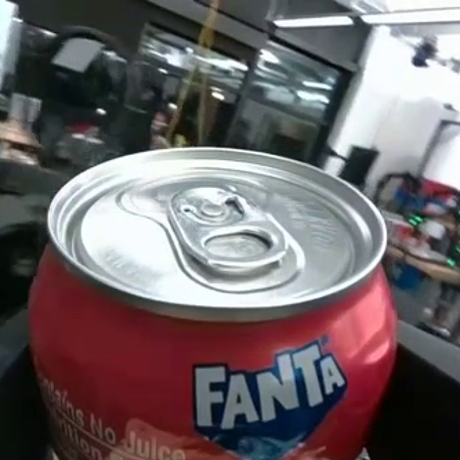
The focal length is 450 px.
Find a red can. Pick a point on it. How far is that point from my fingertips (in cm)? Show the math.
Where the fingertips would meet: pixel (212, 320), depth ≈ 10.9 cm
Red can: pixel (213, 315), depth ≈ 5.5 cm
Forward = object depth - fingertip depth = 5.5 - 10.9 = -5.4 cm
Right of the fingertips ≈ -0.5 cm
Down from the fingertips ≈ -1.0 cm
Total distance = √(forward² + right² + down²) = √((-5.4)² + (-0.5)² + (-1.0)²) = 5.5 cm
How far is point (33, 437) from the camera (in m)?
0.081
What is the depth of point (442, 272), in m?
2.801
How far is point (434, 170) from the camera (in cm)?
377.4
